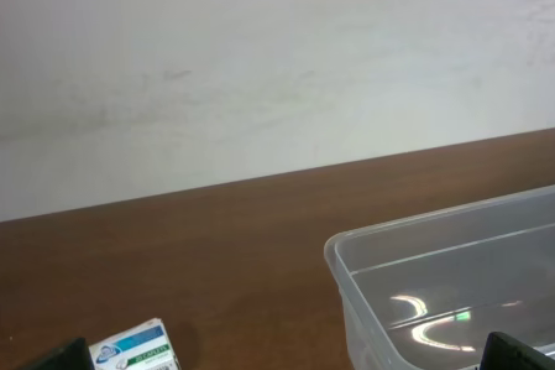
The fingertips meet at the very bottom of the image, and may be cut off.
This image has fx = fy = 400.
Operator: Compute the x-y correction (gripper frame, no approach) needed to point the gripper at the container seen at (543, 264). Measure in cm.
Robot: The sideways and vertical offset from the gripper's axis to the container seen at (543, 264) is 21.2 cm right and 11.1 cm down.
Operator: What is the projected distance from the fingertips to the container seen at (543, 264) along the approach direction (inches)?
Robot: 8.3 in along the approach axis.
